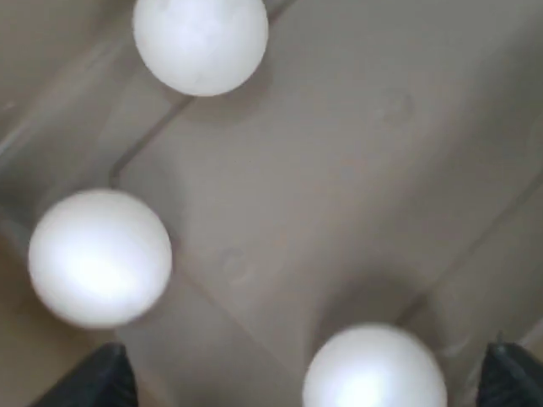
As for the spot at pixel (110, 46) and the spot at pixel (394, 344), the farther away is the spot at pixel (110, 46).
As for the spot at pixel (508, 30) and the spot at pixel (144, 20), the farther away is the spot at pixel (508, 30).
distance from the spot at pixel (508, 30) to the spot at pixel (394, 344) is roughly 10.9 centimeters
